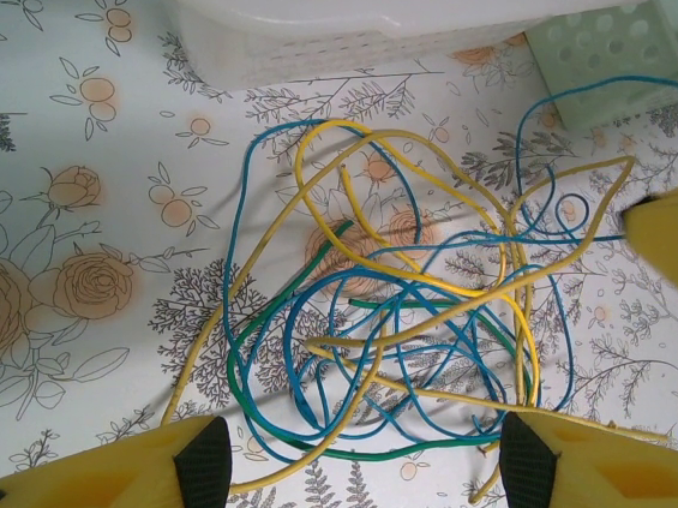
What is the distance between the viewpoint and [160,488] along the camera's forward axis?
66mm

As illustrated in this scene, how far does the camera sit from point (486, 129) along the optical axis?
11.01 inches

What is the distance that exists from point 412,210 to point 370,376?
93 mm

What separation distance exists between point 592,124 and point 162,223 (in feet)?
0.86

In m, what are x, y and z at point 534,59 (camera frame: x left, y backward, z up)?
(-0.132, -0.310, 0.131)

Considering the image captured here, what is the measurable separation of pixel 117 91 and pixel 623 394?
31.8 cm

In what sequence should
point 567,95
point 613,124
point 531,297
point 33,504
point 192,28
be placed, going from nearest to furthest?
point 33,504
point 192,28
point 531,297
point 567,95
point 613,124

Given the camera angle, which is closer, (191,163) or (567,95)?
(191,163)

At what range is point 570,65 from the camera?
28.6cm

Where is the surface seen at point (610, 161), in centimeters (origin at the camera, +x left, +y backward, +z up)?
(-18.8, -31.6, 6.4)

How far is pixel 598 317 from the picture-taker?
281 millimetres

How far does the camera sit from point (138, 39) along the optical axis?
212mm

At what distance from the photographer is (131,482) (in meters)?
0.07

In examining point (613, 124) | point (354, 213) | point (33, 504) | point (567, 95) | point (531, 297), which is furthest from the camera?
point (613, 124)

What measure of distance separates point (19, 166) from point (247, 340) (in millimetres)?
111

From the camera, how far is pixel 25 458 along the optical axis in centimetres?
16.3

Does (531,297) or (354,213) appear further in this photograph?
(531,297)

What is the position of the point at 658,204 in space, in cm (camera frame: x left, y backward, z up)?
(-11.1, -15.8, 1.7)

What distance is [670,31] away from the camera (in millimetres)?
230

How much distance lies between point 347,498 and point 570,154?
0.823ft

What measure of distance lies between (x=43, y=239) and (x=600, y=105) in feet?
0.98

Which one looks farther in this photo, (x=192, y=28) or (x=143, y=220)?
(x=143, y=220)

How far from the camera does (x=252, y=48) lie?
6.40 inches
